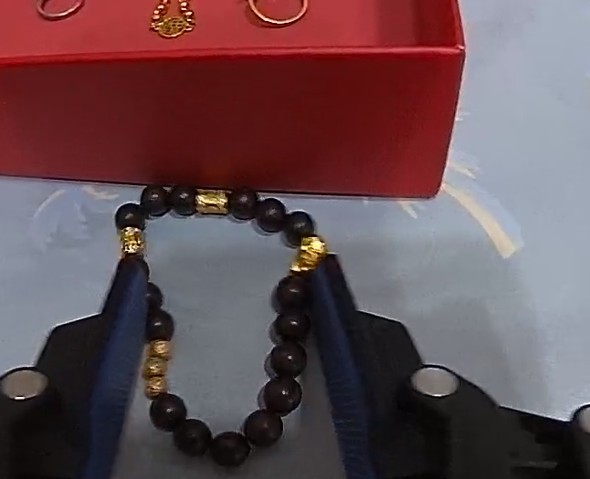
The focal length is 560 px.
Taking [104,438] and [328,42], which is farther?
[328,42]

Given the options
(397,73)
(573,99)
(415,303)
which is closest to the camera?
(397,73)

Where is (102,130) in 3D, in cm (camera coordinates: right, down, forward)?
(-4.6, -2.6, 12.8)

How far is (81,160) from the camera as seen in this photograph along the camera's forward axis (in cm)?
14.1

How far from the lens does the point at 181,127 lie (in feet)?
0.404

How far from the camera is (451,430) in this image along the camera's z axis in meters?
0.074

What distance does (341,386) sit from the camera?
0.304 ft

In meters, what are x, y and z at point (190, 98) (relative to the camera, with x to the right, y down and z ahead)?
(-0.022, -0.029, 0.114)

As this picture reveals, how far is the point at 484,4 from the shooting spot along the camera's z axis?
0.569 ft

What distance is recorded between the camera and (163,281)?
0.136 metres

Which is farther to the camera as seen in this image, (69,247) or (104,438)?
(69,247)

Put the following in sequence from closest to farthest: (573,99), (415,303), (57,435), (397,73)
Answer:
(57,435)
(397,73)
(415,303)
(573,99)

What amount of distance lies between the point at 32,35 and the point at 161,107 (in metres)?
0.112

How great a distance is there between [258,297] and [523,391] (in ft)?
0.212

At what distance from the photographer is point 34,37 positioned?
0.189 meters

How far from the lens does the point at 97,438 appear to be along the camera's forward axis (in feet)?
0.253

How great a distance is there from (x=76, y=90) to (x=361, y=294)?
80 mm

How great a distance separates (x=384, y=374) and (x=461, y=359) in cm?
4.1

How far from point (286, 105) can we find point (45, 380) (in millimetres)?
70

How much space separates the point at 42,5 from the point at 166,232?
0.411 ft

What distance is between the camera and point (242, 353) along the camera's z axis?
0.414ft

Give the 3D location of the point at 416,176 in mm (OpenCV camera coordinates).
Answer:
(29, -14, 132)

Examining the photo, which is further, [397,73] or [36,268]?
[36,268]
